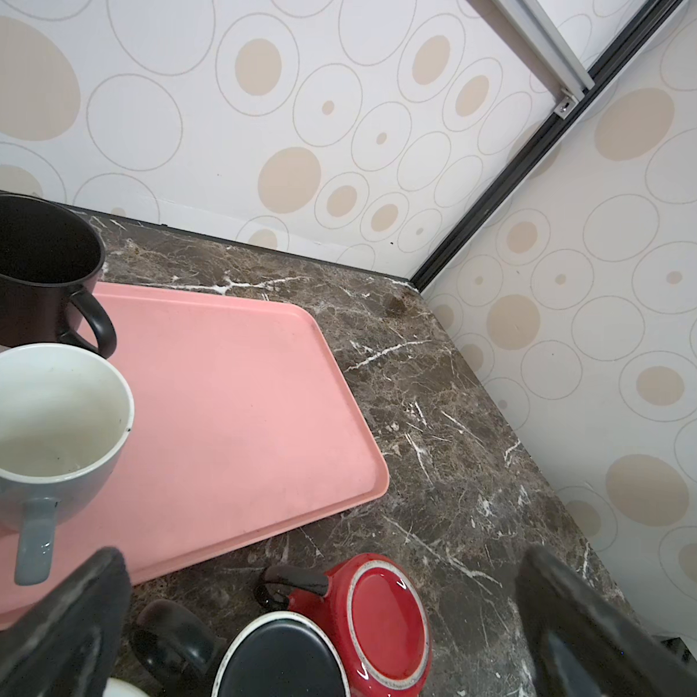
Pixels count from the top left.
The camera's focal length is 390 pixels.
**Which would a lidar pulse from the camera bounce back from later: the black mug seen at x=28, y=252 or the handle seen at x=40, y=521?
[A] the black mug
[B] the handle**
[A] the black mug

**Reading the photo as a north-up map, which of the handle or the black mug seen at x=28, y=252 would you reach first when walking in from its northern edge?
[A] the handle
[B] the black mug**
[B] the black mug

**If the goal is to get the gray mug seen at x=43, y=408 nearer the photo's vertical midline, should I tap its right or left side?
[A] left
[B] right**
[A] left

